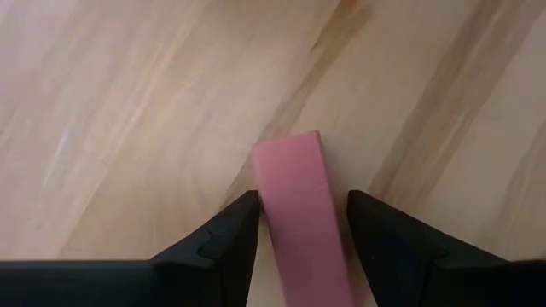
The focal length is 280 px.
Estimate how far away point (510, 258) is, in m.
0.10
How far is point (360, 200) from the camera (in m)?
0.09
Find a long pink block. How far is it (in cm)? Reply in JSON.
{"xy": [288, 161], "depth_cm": 9.1}
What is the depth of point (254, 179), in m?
0.11
